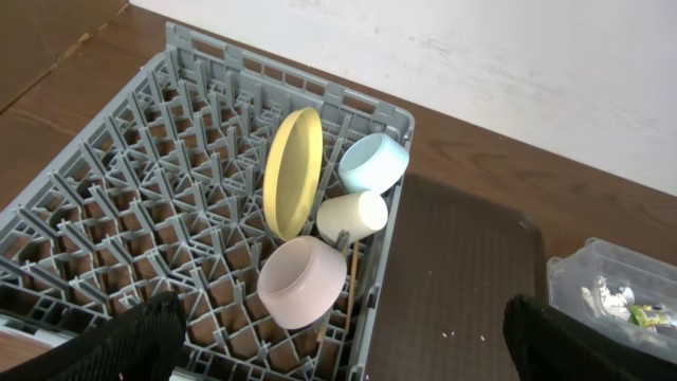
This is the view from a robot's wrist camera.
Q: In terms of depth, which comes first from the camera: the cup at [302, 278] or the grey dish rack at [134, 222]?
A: The cup.
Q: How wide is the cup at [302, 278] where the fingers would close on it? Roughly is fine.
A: Roughly 4in.
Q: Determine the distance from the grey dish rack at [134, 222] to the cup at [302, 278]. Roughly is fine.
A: Roughly 11in.
